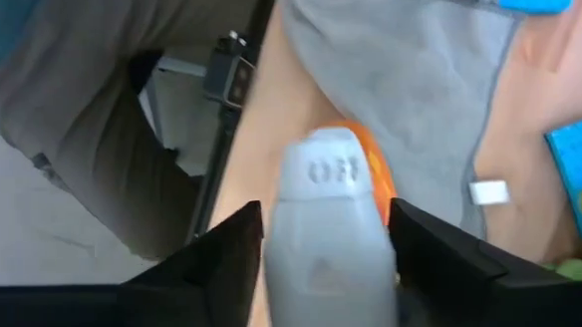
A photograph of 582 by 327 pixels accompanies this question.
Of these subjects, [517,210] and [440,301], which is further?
[517,210]

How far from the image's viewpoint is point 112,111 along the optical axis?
60.9 centimetres

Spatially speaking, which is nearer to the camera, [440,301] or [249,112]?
[440,301]

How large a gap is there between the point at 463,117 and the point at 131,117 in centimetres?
59.1

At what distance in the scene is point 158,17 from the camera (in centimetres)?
59.4

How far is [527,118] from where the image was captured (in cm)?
29.1

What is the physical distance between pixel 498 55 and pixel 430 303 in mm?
283

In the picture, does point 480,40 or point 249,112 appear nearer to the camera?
point 480,40

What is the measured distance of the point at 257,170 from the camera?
1.139 ft

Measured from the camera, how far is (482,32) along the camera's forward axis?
27.2cm

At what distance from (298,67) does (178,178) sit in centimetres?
48.5

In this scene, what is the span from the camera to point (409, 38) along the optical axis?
0.919 feet

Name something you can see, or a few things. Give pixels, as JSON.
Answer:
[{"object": "grey spray cap", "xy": [331, 175]}]

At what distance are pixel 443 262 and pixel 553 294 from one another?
1.05 inches

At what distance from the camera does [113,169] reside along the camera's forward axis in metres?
0.615

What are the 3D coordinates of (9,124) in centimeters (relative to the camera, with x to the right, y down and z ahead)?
(-48.0, -6.7, 56.1)

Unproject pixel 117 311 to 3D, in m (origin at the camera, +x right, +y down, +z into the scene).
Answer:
(-0.019, 0.016, 0.035)

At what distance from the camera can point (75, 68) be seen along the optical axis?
1.829 ft
